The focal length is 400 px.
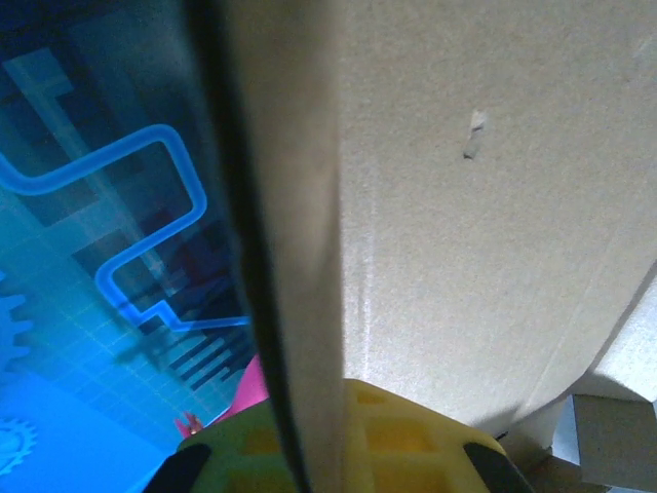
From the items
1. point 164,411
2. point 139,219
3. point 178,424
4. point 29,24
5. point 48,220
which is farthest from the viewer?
point 178,424

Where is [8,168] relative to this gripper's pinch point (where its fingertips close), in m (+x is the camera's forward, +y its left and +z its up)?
(0.230, 0.262, 0.101)

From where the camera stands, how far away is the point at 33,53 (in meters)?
0.292

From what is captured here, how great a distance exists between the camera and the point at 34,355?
0.437 m

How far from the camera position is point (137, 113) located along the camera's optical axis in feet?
1.190

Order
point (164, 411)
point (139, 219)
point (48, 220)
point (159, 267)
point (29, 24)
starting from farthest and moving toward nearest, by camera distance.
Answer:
point (164, 411) > point (159, 267) > point (139, 219) > point (48, 220) > point (29, 24)

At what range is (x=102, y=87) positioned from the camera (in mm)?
332

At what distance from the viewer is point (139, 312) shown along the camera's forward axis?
0.502m

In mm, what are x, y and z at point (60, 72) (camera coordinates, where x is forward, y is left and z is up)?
(308, 209, 138)

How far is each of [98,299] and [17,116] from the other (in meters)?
0.216

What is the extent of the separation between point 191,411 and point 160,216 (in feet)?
1.401

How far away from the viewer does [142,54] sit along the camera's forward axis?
33.8cm

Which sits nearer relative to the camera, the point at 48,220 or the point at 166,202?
the point at 48,220

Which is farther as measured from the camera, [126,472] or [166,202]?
[126,472]

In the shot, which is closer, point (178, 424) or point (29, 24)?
point (29, 24)

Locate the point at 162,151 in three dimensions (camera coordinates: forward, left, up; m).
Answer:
(0.401, 0.168, 0.099)

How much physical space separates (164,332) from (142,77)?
0.340 metres

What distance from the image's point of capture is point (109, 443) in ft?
1.996

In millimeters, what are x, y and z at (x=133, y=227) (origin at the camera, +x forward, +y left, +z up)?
(429, 210, 25)

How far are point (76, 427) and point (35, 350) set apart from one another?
0.173 meters

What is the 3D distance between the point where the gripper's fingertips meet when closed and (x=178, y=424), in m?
0.728

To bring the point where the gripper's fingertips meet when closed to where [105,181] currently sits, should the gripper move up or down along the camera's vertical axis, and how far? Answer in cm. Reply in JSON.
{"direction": "up", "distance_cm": 10.1}

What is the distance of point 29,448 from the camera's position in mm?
507

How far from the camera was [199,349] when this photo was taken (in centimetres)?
62.9

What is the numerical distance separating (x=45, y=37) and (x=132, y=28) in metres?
0.063

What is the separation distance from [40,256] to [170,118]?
18.1 centimetres
